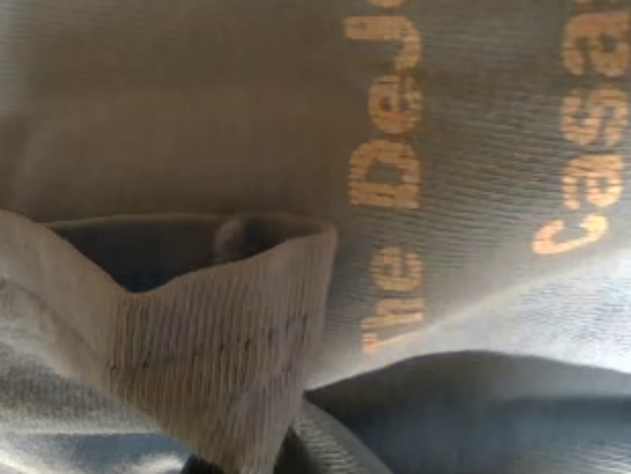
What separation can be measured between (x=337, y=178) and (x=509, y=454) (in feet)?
0.203

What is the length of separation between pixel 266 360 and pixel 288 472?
1.6 centimetres

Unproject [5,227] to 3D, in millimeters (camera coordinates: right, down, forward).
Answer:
(-43, -1, 89)

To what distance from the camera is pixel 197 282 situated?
0.276ft

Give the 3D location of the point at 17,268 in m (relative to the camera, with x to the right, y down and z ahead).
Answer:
(-0.042, 0.004, 0.089)

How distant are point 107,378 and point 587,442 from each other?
7.6cm

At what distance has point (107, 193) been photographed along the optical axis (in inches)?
3.47

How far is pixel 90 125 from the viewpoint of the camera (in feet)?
0.280

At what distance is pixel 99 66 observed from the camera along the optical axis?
0.082m

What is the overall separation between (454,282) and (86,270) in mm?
48

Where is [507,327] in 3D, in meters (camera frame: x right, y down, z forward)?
(0.027, 0.013, 0.099)

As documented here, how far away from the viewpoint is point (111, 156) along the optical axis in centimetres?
8.6

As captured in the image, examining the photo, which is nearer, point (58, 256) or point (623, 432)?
point (58, 256)

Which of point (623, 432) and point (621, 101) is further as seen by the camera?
point (623, 432)

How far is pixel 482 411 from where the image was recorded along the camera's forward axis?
0.112 m

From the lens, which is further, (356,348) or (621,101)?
(356,348)

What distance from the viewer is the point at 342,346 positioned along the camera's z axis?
0.090 metres

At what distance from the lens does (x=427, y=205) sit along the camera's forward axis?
78 millimetres

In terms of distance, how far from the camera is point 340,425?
10.7cm

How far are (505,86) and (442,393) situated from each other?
2.25 inches
